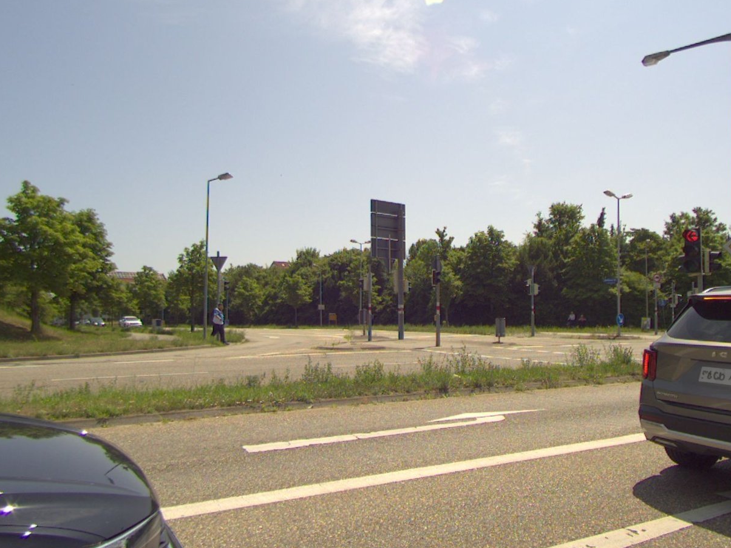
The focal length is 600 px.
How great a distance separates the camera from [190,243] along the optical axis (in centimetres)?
4293

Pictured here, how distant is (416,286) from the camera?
2718 inches

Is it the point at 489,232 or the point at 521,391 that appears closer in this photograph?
the point at 521,391

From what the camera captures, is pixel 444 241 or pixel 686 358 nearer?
pixel 686 358

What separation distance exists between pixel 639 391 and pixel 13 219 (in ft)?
99.4

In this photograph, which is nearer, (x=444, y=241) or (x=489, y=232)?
(x=489, y=232)

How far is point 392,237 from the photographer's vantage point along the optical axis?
1192 inches

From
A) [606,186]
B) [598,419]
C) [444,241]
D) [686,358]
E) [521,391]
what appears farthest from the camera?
[444,241]

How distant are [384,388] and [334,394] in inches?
38.9

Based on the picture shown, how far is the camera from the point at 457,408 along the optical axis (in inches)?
334

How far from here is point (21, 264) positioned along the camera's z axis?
2722 centimetres

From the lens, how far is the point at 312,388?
914cm

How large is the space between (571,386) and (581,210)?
62522mm

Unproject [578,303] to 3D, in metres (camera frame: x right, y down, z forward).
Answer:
(21.01, 2.80, 59.00)

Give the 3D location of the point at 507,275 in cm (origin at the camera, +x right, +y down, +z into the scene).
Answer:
(1469, 19, 6213)

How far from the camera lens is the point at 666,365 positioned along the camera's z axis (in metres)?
4.99

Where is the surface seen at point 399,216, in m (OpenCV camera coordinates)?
(1.75, -2.79, 30.69)

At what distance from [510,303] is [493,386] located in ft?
171

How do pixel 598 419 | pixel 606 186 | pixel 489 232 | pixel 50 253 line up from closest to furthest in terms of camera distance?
pixel 598 419
pixel 50 253
pixel 606 186
pixel 489 232

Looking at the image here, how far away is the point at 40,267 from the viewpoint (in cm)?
2816

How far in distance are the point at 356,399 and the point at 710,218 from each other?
6882cm

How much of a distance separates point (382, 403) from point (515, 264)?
56.6 meters

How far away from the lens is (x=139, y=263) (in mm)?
52555
